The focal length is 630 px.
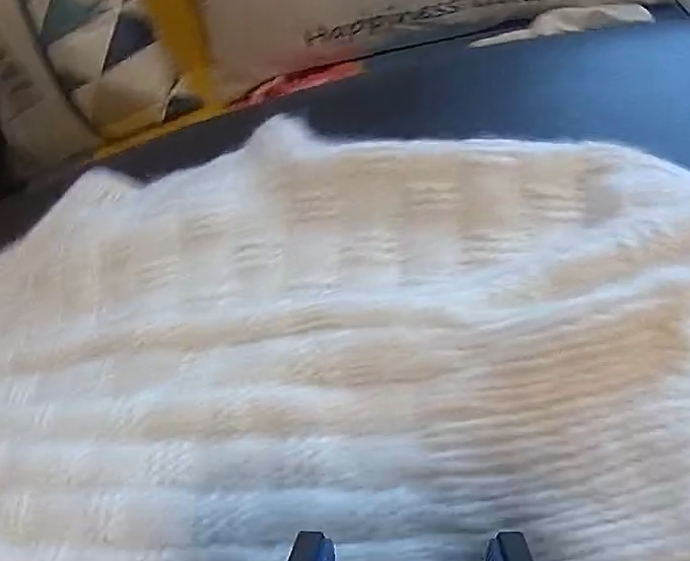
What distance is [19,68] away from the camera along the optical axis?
61.3cm

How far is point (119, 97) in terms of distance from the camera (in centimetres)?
65.2

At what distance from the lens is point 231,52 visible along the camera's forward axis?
2.108ft

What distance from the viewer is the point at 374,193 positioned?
232mm

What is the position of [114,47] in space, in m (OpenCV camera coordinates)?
(-0.255, -0.262, 0.617)

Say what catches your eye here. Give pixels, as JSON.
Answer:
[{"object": "cream-white cable-knit sweater", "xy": [320, 403]}]

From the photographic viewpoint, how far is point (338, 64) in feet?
2.067

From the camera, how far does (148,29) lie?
62.3 centimetres

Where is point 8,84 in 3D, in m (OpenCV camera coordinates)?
(-0.393, -0.240, 0.624)

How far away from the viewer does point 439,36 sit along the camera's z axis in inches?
23.73

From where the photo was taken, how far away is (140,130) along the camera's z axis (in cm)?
68.6
